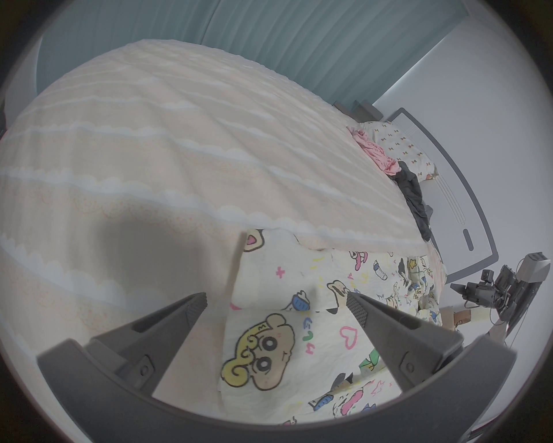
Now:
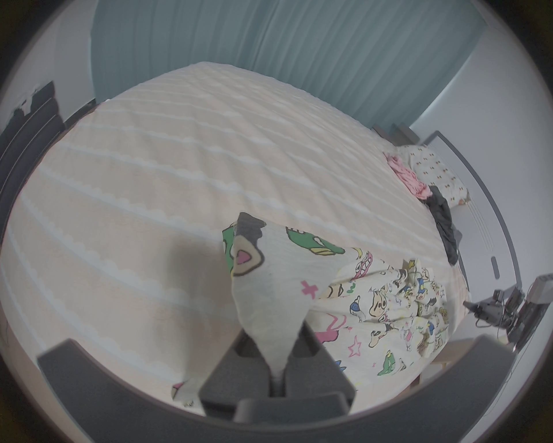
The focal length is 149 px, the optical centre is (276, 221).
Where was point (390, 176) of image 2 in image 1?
[357, 150]
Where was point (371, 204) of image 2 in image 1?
[342, 184]
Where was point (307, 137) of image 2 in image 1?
[252, 101]
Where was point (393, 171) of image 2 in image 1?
[360, 146]
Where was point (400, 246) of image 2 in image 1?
[380, 233]
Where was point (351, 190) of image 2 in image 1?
[314, 166]
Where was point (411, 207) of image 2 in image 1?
[382, 184]
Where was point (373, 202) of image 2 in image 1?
[343, 181]
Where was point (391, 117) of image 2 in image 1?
[353, 94]
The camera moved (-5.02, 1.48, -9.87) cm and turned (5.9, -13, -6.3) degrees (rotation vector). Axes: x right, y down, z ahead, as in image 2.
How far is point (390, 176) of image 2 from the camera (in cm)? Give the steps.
Match in image 1: (357, 150)
Lens distortion: too large to triangulate
Depth ≈ 55.6 cm
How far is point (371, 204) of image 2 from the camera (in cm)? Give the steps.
Match in image 1: (342, 184)
Lens distortion: too large to triangulate
Depth ≈ 34.4 cm
